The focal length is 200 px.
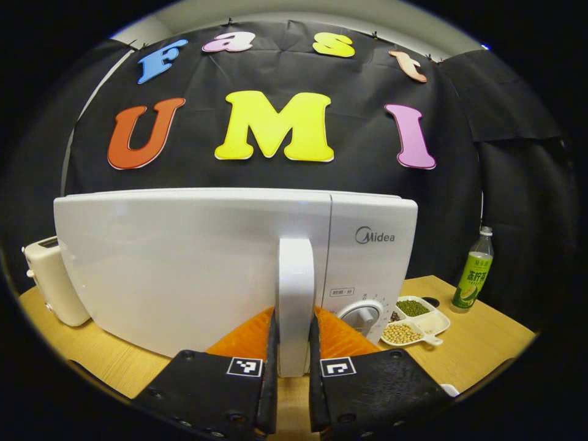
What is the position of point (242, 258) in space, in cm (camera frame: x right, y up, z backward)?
(-3.4, -2.8, -12.3)

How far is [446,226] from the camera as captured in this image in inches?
21.45

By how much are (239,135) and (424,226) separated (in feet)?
2.167

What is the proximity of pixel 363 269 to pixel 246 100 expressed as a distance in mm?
626

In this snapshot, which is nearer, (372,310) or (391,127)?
(372,310)

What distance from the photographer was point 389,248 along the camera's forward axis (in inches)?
5.06

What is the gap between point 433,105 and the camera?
52.8 cm

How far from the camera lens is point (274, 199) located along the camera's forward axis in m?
0.119

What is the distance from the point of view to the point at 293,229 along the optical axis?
0.398 ft

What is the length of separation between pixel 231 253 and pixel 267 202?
0.146 feet

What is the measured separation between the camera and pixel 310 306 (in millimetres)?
108

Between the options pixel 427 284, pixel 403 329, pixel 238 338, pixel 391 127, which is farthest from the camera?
pixel 391 127

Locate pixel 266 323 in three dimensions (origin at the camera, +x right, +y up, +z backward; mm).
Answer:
(-18, -76, -111)

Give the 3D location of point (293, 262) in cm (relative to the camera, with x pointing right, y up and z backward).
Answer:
(0.0, -2.7, -10.9)

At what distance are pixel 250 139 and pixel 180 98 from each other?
0.330 meters

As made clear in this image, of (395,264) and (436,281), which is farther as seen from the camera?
(436,281)

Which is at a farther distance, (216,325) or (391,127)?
(391,127)

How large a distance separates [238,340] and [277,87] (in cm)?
71.0

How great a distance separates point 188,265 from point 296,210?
8.8cm

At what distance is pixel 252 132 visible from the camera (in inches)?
19.89

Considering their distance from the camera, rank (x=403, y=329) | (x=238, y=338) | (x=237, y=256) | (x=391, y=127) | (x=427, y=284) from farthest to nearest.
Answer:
(x=391, y=127)
(x=427, y=284)
(x=403, y=329)
(x=237, y=256)
(x=238, y=338)

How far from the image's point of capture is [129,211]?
0.111 meters

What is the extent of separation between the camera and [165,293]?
0.123m
